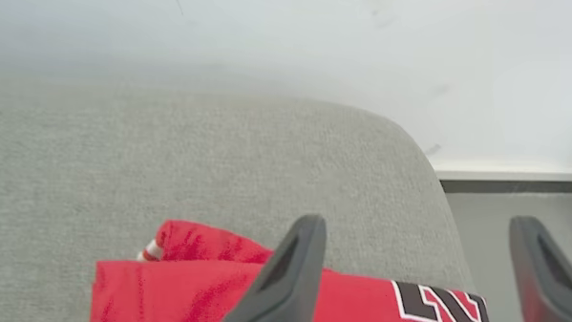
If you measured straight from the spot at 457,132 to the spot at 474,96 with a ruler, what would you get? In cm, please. ~6.6 cm
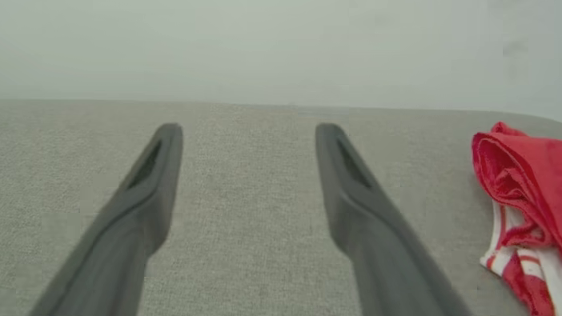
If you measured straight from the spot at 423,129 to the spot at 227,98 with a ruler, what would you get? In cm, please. ~36.9 cm
